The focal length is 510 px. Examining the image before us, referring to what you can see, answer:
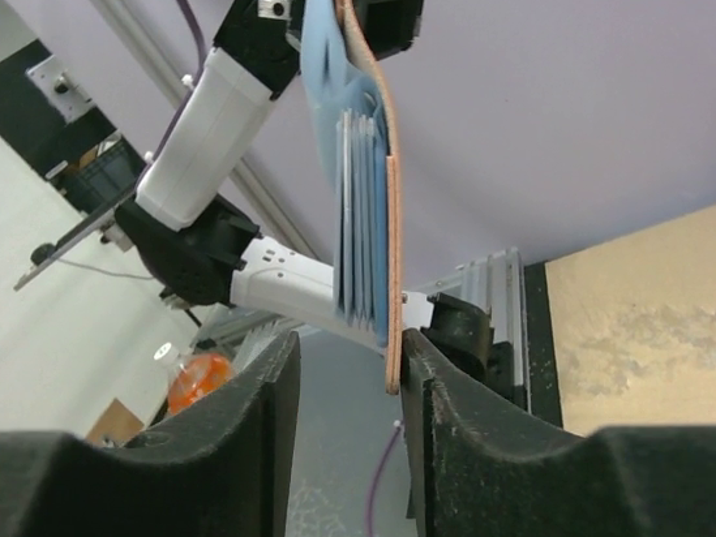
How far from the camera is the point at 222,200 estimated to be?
52.7 cm

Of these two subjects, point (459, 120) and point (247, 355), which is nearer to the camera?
point (459, 120)

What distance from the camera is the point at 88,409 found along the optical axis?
8.679 feet

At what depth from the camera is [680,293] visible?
556 mm

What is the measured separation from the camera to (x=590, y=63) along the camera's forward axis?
23.75 inches

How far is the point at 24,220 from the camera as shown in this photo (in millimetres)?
2662

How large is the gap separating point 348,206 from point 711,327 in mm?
516

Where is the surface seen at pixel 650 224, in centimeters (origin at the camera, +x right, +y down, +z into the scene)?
(40.0, -6.0, 70.3)

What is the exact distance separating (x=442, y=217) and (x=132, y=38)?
0.49m

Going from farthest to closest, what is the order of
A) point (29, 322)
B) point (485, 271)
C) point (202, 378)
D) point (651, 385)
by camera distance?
1. point (29, 322)
2. point (485, 271)
3. point (202, 378)
4. point (651, 385)

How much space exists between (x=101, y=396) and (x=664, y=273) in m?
2.84

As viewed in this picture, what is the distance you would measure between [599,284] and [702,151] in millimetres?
205

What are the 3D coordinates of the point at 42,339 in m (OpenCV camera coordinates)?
(-1.619, 0.365, 2.570)

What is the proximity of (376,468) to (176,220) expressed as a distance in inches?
14.25

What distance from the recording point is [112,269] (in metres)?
2.98

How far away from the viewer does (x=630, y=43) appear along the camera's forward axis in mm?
582

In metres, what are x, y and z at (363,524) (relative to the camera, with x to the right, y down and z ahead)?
(0.006, 0.280, 0.549)

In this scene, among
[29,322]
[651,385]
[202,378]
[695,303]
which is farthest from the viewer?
[29,322]

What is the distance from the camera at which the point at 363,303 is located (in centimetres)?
14.0

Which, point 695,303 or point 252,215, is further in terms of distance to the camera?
point 252,215

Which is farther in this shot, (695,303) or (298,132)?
(298,132)

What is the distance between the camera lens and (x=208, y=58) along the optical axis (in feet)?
1.20

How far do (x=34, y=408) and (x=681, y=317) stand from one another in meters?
2.79
